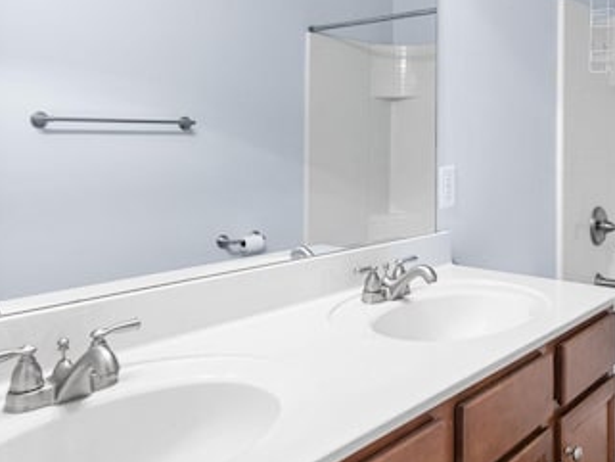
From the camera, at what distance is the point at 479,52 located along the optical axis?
1.88m

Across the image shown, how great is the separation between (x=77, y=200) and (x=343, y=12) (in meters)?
0.80

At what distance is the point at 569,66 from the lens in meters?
2.29

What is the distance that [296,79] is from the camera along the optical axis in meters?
1.46

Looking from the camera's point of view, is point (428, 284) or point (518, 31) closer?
point (428, 284)

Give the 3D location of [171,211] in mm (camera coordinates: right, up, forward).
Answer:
(-253, 41, 1274)

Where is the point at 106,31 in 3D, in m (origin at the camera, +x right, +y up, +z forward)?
(-0.35, 0.36, 1.16)

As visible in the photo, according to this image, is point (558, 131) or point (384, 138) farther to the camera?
point (558, 131)

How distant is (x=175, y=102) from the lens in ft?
4.12

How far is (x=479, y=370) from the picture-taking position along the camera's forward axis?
1.01 metres

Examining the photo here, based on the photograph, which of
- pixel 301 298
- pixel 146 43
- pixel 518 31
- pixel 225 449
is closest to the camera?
pixel 225 449

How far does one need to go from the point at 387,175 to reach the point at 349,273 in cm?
32

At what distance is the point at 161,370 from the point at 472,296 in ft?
2.66

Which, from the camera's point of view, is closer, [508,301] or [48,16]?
[48,16]

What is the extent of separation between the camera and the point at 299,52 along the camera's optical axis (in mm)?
1471

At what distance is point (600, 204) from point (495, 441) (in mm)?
1868

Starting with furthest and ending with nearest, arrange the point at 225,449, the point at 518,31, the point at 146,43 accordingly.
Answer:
the point at 518,31
the point at 146,43
the point at 225,449

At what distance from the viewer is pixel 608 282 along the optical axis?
2497 millimetres

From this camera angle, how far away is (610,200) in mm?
2666

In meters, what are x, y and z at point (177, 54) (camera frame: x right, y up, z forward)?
(-0.24, 0.34, 1.25)

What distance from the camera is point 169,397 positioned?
3.29ft

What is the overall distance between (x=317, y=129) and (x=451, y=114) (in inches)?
19.7

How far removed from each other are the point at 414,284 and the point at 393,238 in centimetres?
15
